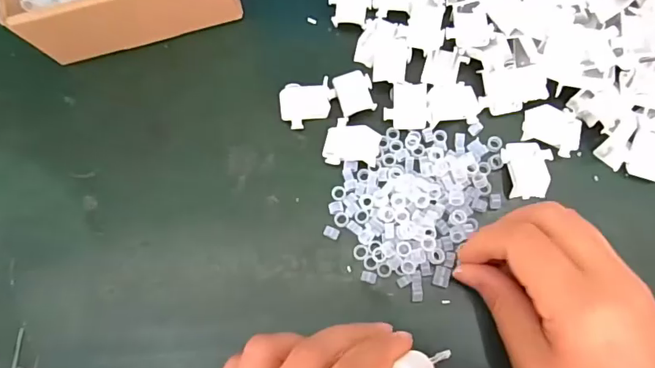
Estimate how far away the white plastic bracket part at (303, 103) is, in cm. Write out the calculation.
Endpoints: (278, 96), (335, 96)
Actual size ≈ 3.6 cm
Size in the image = 335 - 278 = 57 px
Focal length ≈ 490 px
Distance = focal length × actual size / size in the image = 490 × 3.6 / 57 = 30.9 cm
